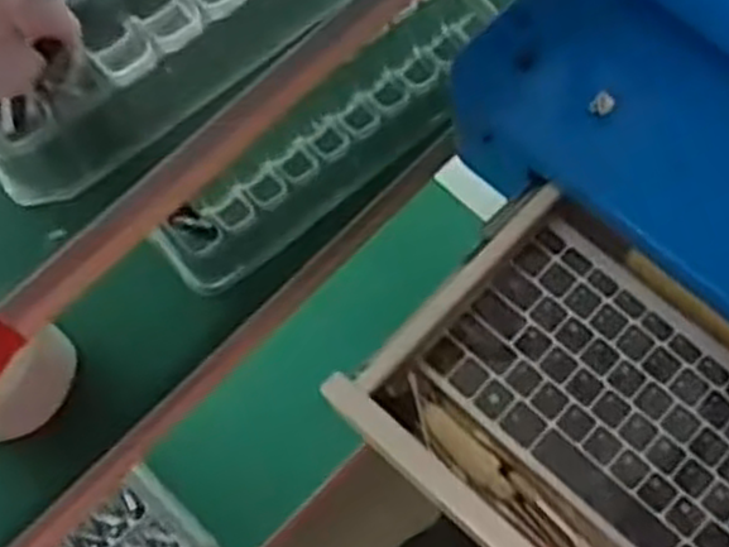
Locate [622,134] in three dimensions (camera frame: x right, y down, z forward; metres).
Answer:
(0.140, -0.076, 0.505)

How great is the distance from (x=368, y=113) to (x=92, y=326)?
8.24 inches

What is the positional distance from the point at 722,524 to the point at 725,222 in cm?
15.6

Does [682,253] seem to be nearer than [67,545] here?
Yes

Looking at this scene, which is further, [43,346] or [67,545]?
[67,545]

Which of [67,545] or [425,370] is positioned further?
[67,545]

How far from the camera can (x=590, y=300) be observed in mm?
510

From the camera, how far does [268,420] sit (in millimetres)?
912

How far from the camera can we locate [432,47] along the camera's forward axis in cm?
59.8

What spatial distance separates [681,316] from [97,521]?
1.920 ft

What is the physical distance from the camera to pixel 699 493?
1.526 ft

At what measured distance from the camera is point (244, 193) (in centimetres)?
57.9

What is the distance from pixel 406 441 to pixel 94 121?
8.37 inches

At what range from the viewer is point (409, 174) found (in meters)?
0.603

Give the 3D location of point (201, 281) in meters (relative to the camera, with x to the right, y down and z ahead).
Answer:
(-0.096, 0.005, 0.575)

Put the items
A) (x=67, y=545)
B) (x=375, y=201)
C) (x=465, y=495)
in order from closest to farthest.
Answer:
(x=465, y=495)
(x=375, y=201)
(x=67, y=545)

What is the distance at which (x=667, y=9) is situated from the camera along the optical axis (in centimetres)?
48.5

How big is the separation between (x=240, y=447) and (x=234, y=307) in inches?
14.59

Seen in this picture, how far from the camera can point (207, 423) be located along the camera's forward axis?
35.96 inches

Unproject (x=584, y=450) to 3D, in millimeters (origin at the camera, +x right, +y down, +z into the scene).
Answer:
(118, 95, 486)

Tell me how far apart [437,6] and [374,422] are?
281 mm

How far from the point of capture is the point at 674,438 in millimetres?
476

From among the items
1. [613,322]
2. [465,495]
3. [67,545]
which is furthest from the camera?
[67,545]
